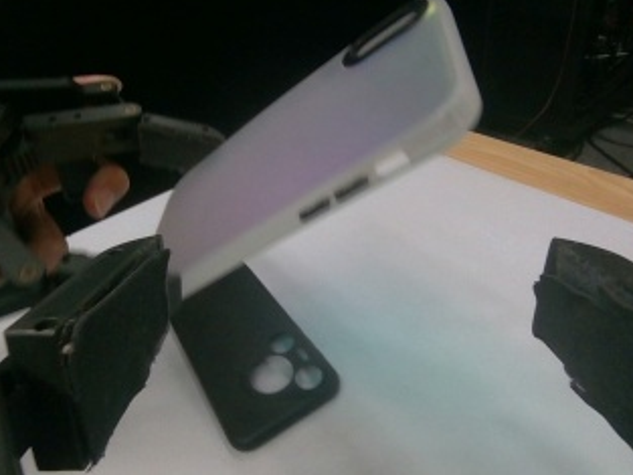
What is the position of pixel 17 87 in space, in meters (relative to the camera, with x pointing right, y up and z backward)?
(-0.130, 0.065, -0.186)

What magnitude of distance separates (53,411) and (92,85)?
0.605ft

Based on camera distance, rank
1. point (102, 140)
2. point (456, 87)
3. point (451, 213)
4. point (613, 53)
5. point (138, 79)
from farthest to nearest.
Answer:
1. point (613, 53)
2. point (138, 79)
3. point (451, 213)
4. point (102, 140)
5. point (456, 87)

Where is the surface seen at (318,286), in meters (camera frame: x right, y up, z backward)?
(0.001, -0.040, -0.364)

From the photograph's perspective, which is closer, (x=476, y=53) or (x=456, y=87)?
(x=456, y=87)

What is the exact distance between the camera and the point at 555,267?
0.087m

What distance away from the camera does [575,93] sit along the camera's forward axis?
57.32 inches

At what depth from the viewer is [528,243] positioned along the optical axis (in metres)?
0.364

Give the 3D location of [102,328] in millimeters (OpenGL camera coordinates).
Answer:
(-32, -14, -66)

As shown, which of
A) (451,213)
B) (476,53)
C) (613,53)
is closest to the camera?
(451,213)

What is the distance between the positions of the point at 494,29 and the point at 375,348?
1389 millimetres

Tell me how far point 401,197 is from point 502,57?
121.5 centimetres

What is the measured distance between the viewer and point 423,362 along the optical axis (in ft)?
0.958

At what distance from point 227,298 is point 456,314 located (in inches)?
6.92

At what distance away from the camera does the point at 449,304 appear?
327 mm

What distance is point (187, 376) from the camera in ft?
1.018

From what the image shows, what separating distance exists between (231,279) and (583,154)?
1652 mm

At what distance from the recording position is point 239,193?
0.509 feet

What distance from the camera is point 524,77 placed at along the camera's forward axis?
4.619 ft

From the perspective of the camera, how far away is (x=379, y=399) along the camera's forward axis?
27.6 cm

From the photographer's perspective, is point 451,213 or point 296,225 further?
point 451,213

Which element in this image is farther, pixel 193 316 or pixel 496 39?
pixel 496 39

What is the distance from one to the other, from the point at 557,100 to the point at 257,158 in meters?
1.557
